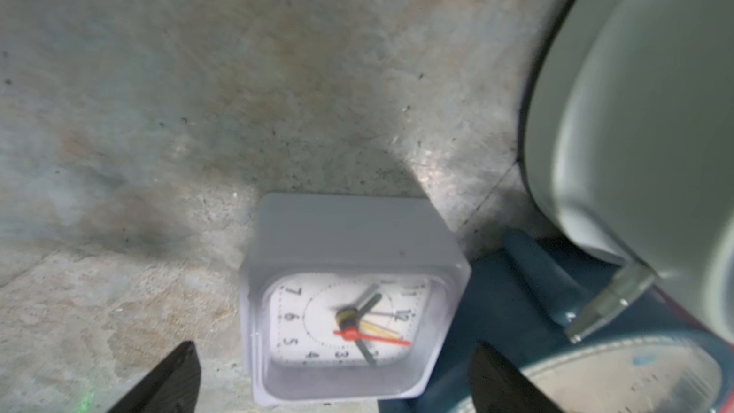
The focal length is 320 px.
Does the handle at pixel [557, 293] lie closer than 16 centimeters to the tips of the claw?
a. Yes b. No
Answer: a
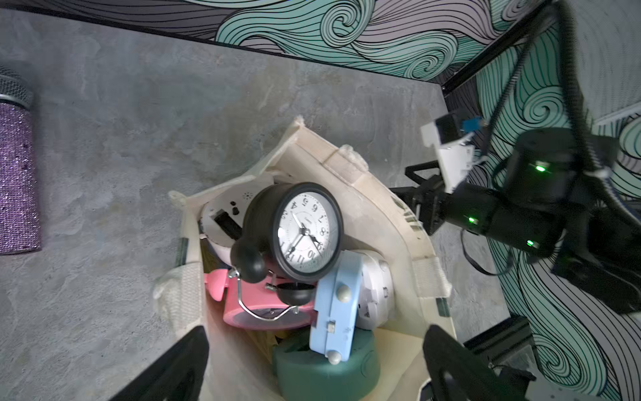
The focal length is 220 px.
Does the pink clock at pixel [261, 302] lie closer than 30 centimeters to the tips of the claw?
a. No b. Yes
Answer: b
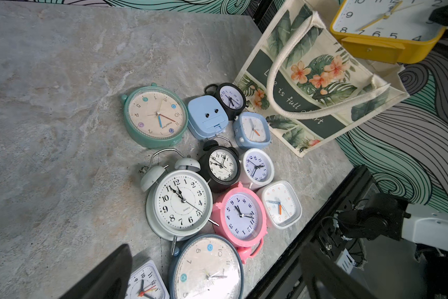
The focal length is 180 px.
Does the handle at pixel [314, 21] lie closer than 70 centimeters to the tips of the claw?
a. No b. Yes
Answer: b
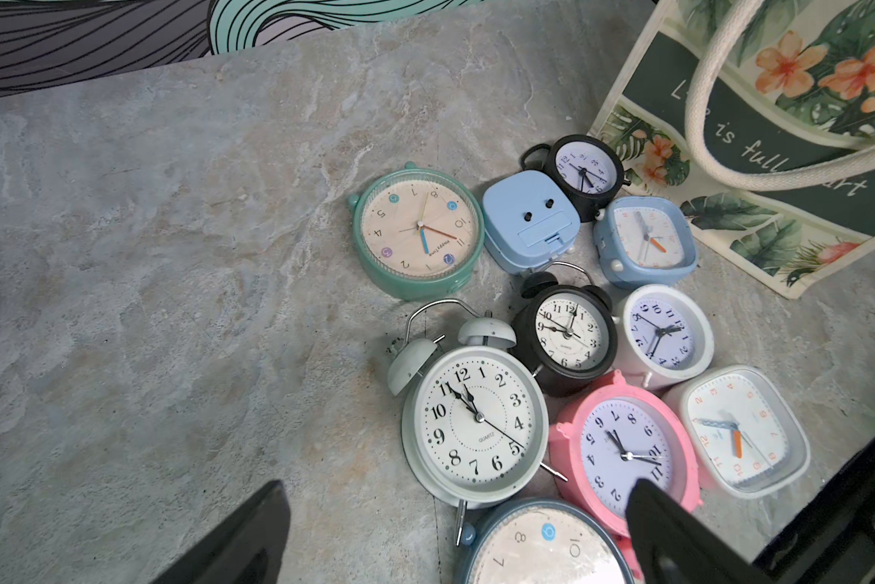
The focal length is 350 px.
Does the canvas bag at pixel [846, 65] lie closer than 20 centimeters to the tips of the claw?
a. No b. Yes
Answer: a
